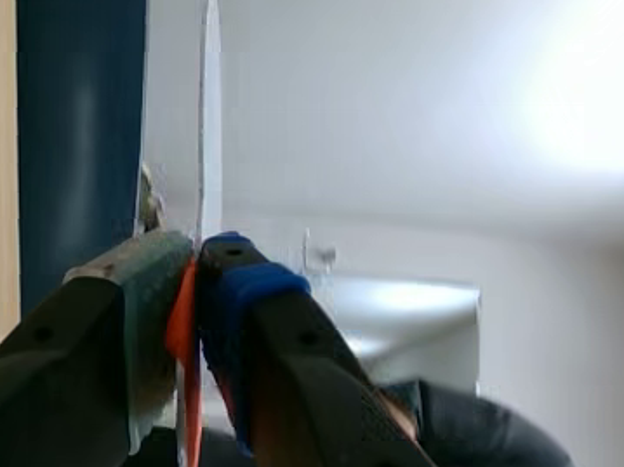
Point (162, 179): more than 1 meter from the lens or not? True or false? True.
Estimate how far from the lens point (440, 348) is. 2.83 meters.
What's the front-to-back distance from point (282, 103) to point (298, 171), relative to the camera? 0.40 meters.
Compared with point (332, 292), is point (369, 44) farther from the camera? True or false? False.
